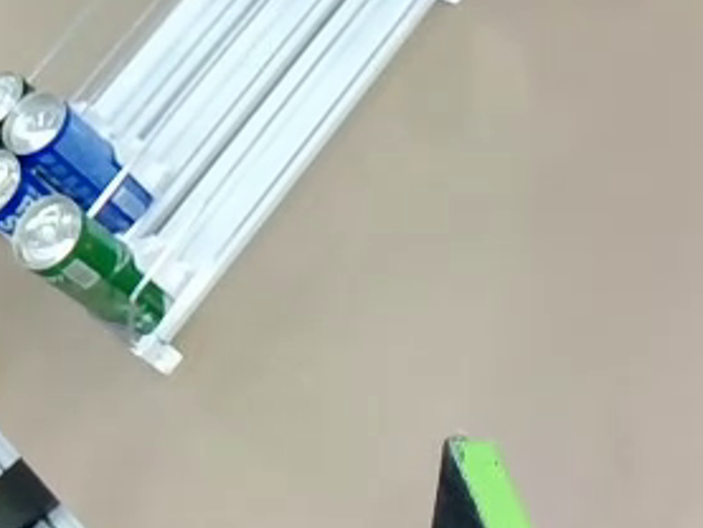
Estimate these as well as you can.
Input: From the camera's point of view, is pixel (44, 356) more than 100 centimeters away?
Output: No.
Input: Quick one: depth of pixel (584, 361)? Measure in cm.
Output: 57.4
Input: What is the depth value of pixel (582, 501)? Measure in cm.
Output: 54.2
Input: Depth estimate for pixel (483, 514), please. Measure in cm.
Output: 11.8
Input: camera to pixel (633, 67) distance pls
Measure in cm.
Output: 63.9
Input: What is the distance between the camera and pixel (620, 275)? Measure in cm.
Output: 58.7
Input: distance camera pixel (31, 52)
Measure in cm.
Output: 84.1
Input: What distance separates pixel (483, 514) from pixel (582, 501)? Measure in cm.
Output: 45.6
